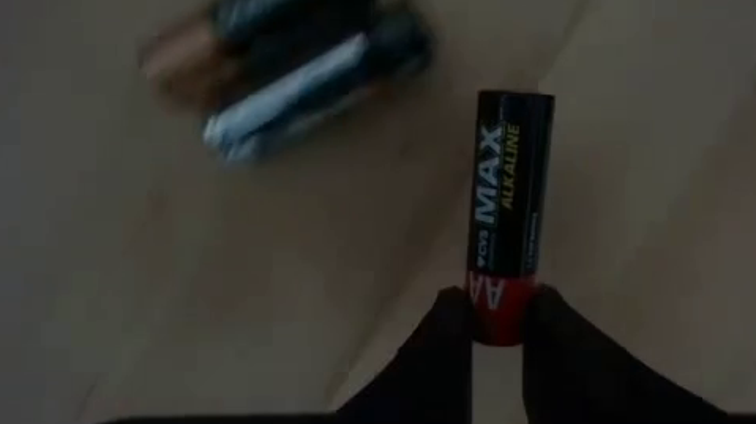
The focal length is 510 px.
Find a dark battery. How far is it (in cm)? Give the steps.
Location: (265, 122)
Edges: (214, 147), (425, 27)
Apparent size = √((425 - 214)² + (147 - 27)²) = 243 px
Actual size ≈ 5.1 cm
Depth = focal length × actual size / apparent size = 510 × 5.1 / 243 = 10.7 cm
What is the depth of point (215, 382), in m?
0.12
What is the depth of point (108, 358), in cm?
11.9
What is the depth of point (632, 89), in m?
0.13
